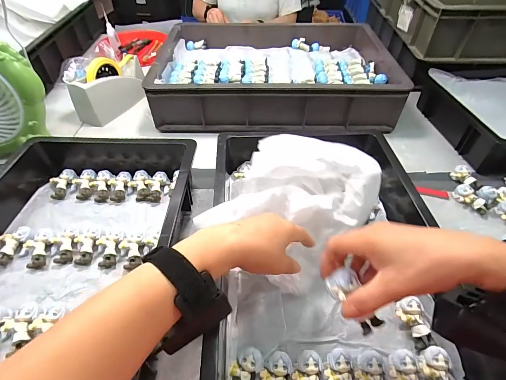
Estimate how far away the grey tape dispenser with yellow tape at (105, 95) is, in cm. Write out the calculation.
Edge pixels: (68, 92), (145, 93)
Real size ~ 20.0 cm
Size in the image = sqrt((145 - 68)**2 + (93 - 92)**2) = 77 px
Focal length ~ 290 px
Depth = focal length * real size / size in the image = 290 * 20.0 / 77 = 75.3 cm
